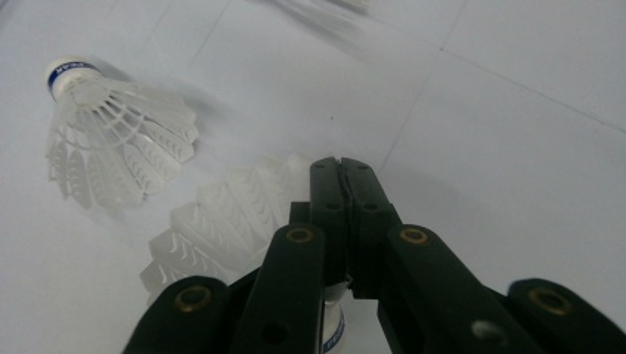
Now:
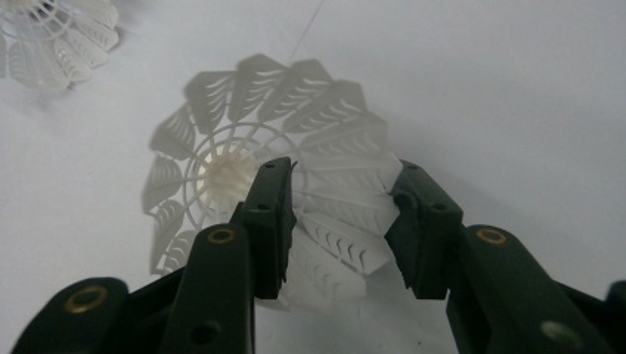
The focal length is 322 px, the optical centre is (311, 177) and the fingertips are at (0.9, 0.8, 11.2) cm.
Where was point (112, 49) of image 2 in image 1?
[187, 161]
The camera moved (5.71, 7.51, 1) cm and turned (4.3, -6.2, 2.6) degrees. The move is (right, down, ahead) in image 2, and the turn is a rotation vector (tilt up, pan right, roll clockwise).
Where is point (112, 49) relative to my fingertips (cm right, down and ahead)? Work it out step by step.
In image 1: (187, 161)
Lens distortion: small
With the camera's turn undone = (187, 161) rotated by (-4.3, 6.2, -2.6) degrees = (226, 190)
Parallax in y = 190 − 49 = 141 px
Pixels from centre = 190 − 177 = 13 px
Depth = (focal length × move down − pixels from centre × move ahead) ÷ parallax = (322 × 7.51 − 13 × 1) ÷ 141 = (2418.22 − 13) ÷ 141 = 2405.22 ÷ 141 = 17.1 cm
Right of the camera ≈ -10.7 cm
Down from the camera ≈ -6.9 cm
From the fingertips = (right, down, depth) − fingertips = (-10.7, -6.9, 17.1) − (0.9, 0.8, 11.2) = (-11.6, -7.7, 5.9) cm
Between the fingers? no
